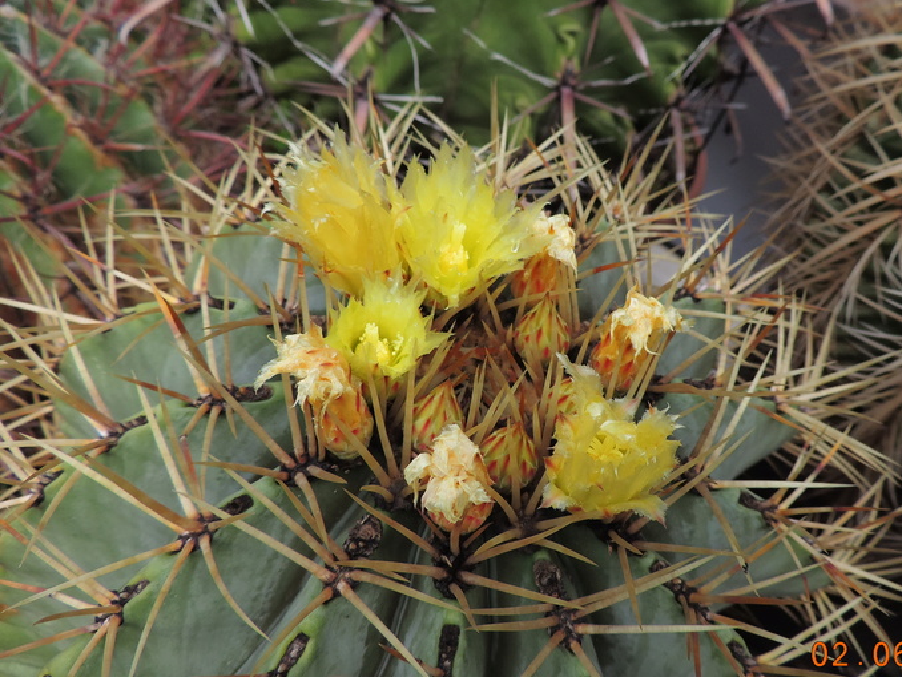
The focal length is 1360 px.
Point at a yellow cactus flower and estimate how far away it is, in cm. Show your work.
Location: (460, 228)
Edges: (430, 165), (487, 286)
Span in the image = sqrt((487 - 430)**2 + (286 - 165)**2) = 134 px
True span ~ 3.6 cm
Depth = focal length * true span / span in the image = 1360 * 3.6 / 134 = 36.5 cm
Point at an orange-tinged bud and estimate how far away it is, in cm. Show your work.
Location: (323, 390)
Edges: (288, 337), (358, 454)
Span in the image = sqrt((358 - 288)**2 + (454 - 337)**2) = 136 px
True span ~ 3.4 cm
Depth = focal length * true span / span in the image = 1360 * 3.4 / 136 = 34.0 cm
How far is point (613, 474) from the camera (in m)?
0.339
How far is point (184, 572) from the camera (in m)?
0.340
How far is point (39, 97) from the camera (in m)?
0.523
